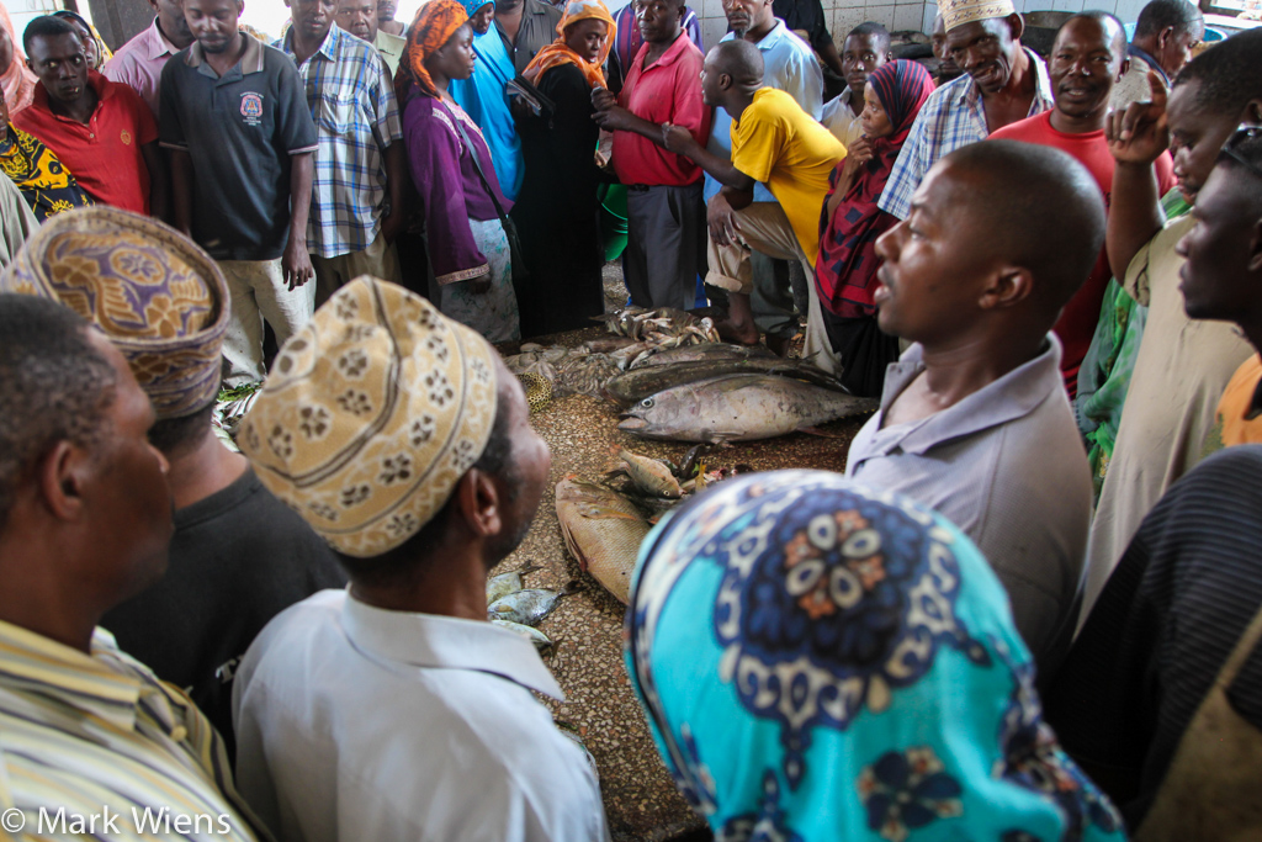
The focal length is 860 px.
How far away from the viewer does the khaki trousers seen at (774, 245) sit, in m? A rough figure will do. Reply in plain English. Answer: The camera is separated from the khaki trousers seen at (774, 245) by 3.02 m.
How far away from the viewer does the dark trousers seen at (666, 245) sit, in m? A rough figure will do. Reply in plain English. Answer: The camera is separated from the dark trousers seen at (666, 245) by 3.43 m.
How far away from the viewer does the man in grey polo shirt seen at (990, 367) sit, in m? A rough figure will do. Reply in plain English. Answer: The camera is separated from the man in grey polo shirt seen at (990, 367) by 1.14 m.
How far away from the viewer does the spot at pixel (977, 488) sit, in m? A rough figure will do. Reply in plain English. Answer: The camera is separated from the spot at pixel (977, 488) by 1.04 m.
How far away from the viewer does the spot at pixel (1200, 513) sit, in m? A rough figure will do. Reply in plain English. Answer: The camera is separated from the spot at pixel (1200, 513) by 0.81 m.
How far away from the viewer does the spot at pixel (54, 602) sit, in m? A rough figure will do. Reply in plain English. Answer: The camera is separated from the spot at pixel (54, 602) by 0.85 m.
